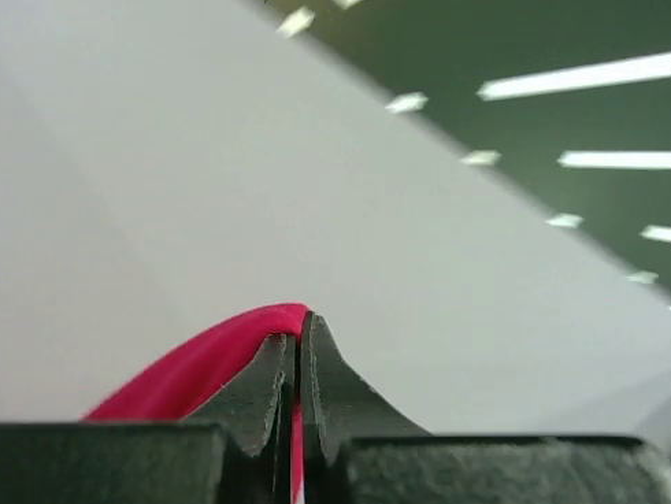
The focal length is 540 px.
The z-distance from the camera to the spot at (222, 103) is 21.8 inches.
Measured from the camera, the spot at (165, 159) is 20.9 inches away.
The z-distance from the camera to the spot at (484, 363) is 26.0 inches.
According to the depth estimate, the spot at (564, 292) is 28.0 inches from the camera.
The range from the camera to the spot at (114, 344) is 19.9 inches.
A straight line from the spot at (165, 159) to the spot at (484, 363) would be 17.3 inches long.
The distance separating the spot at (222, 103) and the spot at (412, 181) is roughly 9.2 inches.
